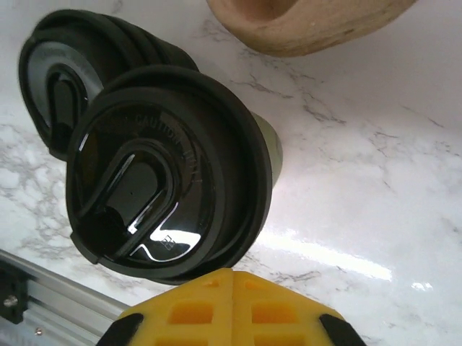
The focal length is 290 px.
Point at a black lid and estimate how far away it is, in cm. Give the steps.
Position in the image: (169, 182)
Edge pixels: (151, 279), (188, 70)
Apparent size = √((188 − 151)² + (279 − 70)²) = 212 px
Real size ≈ 7.7 cm
Distance = focal length × real size ÷ apparent size = 290 × 7.7 ÷ 212 = 10.5 cm
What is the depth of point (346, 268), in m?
0.201
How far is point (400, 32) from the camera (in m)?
0.167
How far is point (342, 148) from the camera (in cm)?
18.9
